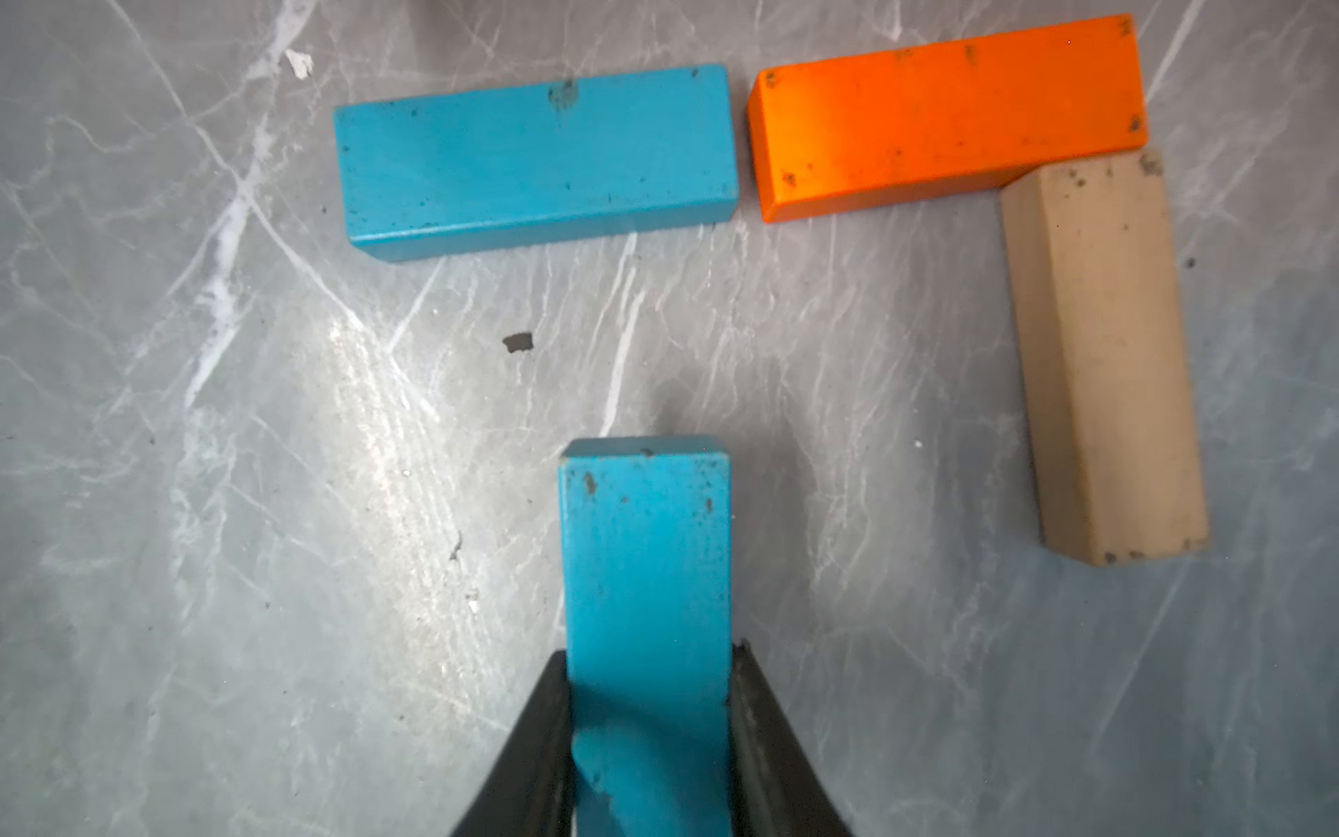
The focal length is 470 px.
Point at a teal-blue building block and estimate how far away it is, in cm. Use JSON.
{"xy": [579, 158], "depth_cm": 10.6}
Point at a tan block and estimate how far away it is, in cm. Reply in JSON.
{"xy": [1085, 210], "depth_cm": 10.8}
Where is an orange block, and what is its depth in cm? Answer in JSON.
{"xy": [936, 120], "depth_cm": 10.7}
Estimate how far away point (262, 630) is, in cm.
12.0
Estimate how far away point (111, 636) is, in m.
0.120
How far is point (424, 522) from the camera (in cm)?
12.1
